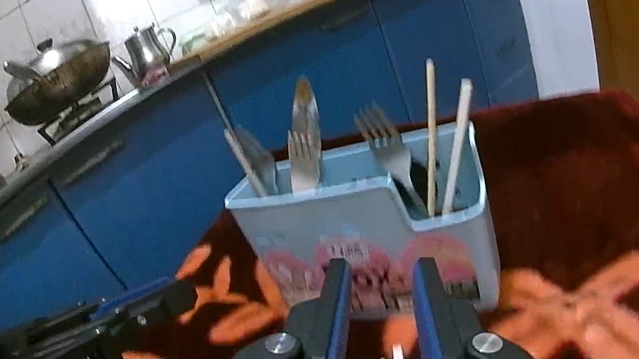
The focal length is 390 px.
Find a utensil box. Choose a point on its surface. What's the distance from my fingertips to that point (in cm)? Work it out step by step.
Where the fingertips would meet: pixel (380, 278), depth ~ 12.9 cm
Utensil box: pixel (356, 218), depth ~ 24.9 cm
Forward = object depth - fingertip depth = 24.9 - 12.9 = 12.0 cm
Right of the fingertips ~ -1.4 cm
Down from the fingertips ~ -0.6 cm
Straight-line distance = sqrt(forward**2 + right**2 + down**2) = sqrt(12.0**2 + (-1.4)**2 + (-0.6)**2) = 12.1 cm
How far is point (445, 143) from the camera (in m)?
0.276
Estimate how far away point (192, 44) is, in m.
1.036
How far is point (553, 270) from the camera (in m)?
0.285
